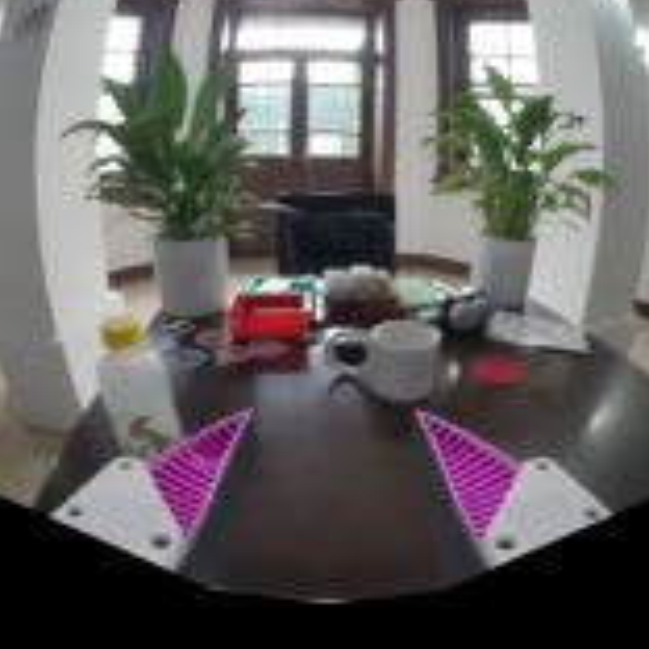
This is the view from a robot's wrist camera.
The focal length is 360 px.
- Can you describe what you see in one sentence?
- I see a dark, shiny table with a white mug, a clear bottle with a yellow cap, a red container, a red disc and two leafy plants in white pots, with the two magenta-ribbed fingers of my gripper in front.
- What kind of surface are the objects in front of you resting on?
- They are resting on a dark, glossy tabletop.
- Estimate how far from the lens the dark chair located at (334, 230) is.
- ~45.2 inches
